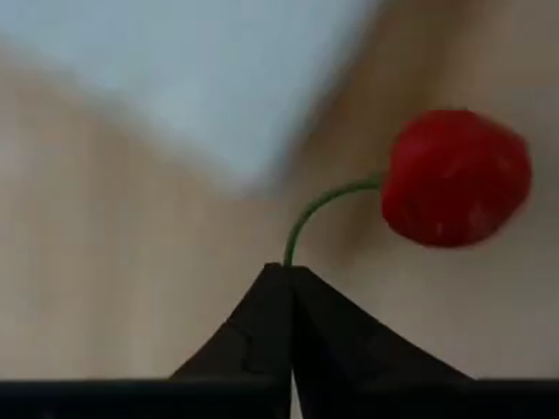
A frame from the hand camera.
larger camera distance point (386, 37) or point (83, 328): point (83, 328)
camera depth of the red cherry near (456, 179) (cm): 9
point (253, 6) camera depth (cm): 9
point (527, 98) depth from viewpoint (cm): 9
